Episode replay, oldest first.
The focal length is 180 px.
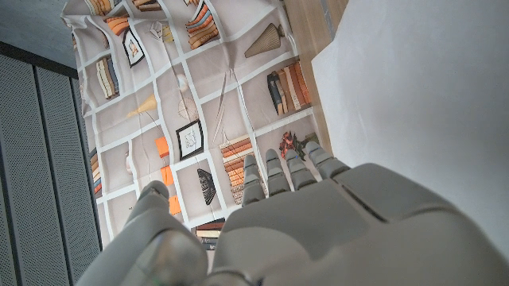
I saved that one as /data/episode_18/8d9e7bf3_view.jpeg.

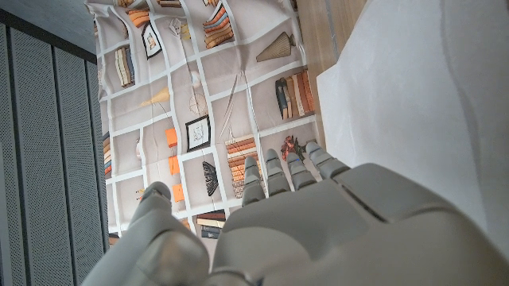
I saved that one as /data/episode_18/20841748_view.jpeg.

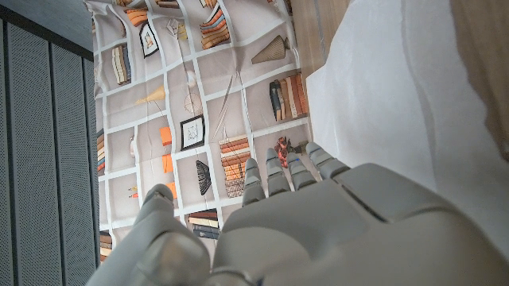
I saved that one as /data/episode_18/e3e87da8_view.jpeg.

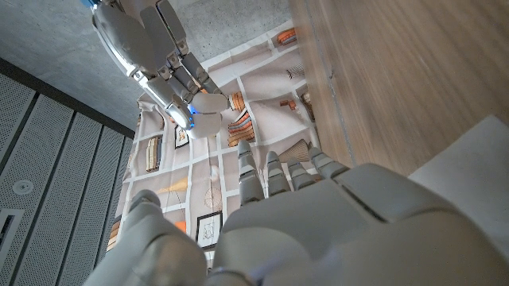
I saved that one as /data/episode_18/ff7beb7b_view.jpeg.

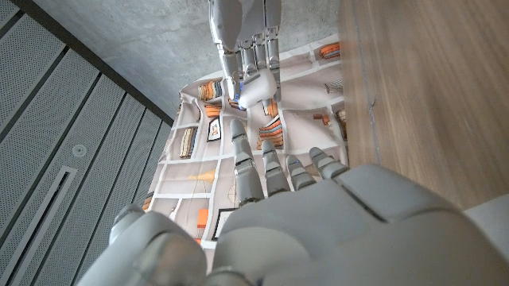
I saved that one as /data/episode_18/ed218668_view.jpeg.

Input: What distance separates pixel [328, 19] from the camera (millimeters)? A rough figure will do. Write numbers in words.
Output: Eight hundred thirty-seven millimetres.
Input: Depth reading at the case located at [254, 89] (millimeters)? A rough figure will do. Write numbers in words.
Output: Two hundred sixty-five millimetres.
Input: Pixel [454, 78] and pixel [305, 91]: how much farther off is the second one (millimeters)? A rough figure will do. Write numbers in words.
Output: Six hundred thirty-six millimetres.
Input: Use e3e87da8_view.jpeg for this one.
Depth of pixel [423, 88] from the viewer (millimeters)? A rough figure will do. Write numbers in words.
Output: One hundred two millimetres.
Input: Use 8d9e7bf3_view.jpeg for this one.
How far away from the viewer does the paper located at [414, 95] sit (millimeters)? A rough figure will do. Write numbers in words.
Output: One hundred twenty millimetres.
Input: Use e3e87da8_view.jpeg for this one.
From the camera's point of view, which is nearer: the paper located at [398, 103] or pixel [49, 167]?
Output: The paper located at [398, 103].
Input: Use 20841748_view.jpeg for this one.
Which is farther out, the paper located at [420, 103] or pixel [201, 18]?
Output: Pixel [201, 18].
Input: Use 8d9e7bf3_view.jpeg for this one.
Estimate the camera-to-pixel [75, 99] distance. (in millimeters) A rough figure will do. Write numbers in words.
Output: One thousand three hundred thirty millimetres.
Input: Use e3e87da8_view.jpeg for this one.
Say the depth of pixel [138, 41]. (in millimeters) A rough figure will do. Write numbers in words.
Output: Seven hundred forty-three millimetres.
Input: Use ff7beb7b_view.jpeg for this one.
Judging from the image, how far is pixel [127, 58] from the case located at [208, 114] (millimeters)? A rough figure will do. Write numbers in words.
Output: Ninety-one millimetres.
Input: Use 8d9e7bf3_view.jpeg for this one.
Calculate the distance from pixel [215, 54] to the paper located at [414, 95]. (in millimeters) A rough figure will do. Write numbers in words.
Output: Five hundred eighty-two millimetres.
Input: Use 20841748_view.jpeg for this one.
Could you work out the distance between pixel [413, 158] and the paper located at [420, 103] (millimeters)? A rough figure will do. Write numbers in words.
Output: Thirty-eight millimetres.
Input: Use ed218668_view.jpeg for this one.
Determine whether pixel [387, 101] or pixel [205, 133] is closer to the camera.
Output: Pixel [387, 101].
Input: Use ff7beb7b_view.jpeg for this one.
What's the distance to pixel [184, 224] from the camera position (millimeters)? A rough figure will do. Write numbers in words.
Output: Six hundred twenty-eight millimetres.
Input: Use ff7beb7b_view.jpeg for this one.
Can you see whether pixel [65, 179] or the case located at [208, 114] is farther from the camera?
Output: Pixel [65, 179].
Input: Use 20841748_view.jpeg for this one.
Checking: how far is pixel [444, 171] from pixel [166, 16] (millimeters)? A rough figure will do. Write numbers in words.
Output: Eight hundred seventy-six millimetres.
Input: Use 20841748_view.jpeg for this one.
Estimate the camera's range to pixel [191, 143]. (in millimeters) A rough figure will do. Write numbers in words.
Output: Six hundred forty-five millimetres.
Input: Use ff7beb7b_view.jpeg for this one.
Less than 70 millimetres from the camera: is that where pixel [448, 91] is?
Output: No.
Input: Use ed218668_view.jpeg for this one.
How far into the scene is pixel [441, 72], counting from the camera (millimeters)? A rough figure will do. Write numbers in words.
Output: One hundred sixty-six millimetres.
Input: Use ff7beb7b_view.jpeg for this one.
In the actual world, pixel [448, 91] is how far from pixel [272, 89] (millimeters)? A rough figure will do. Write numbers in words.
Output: Six hundred seventy-seven millimetres.
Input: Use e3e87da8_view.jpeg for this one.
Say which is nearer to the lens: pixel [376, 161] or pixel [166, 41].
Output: Pixel [376, 161].
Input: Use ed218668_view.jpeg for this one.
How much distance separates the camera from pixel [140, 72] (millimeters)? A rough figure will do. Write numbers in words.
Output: One thousand three hundred twenty-nine millimetres.
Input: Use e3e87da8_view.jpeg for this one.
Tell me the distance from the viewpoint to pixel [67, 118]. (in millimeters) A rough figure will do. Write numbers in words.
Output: One thousand two hundred fifteen millimetres.
